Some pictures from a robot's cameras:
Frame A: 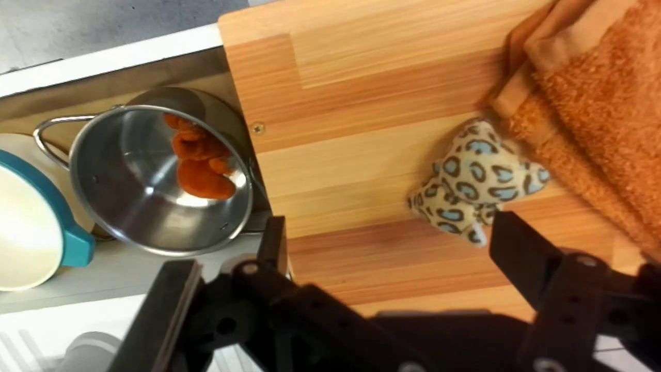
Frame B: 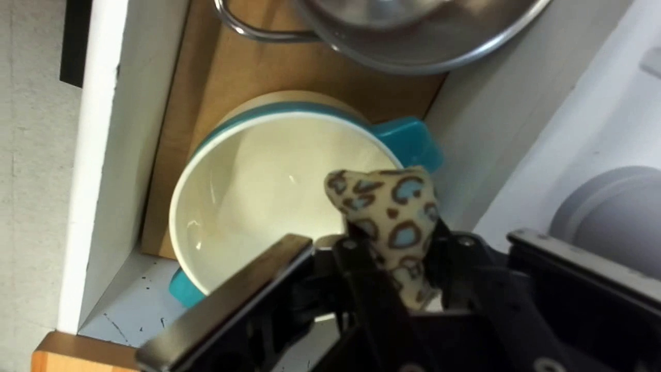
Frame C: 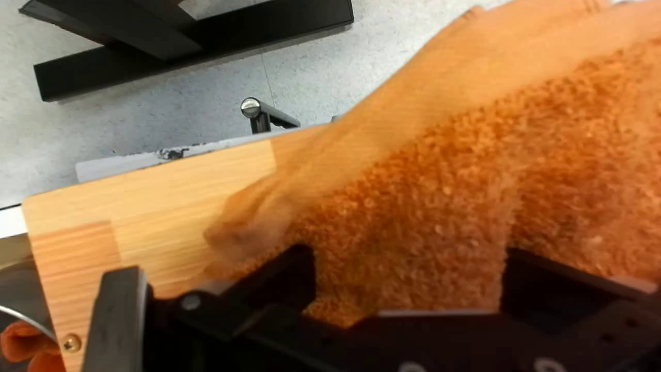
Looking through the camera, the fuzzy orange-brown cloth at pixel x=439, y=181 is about 4.6 inches away.
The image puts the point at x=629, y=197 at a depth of 4.4 inches.
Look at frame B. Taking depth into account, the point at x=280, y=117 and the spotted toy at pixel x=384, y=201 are 2.3 inches apart.
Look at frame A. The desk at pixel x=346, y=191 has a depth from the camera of 8.9 inches.
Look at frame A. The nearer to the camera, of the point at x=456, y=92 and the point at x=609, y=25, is the point at x=609, y=25.
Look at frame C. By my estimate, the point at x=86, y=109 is 30.7 inches from the camera.
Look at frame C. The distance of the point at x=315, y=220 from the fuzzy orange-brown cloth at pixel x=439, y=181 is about 1.7 inches.
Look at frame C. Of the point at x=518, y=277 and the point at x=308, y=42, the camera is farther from the point at x=308, y=42.
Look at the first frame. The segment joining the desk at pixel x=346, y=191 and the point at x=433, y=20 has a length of 4.0 inches.
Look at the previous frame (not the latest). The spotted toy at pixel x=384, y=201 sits 5.5 inches from the camera.
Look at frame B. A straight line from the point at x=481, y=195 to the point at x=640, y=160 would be 2.2 inches long.
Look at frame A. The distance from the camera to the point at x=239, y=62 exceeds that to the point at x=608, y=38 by 1.7 inches.
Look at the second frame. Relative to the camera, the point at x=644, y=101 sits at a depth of 5.1 inches.
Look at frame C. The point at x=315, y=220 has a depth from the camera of 5.1 inches.
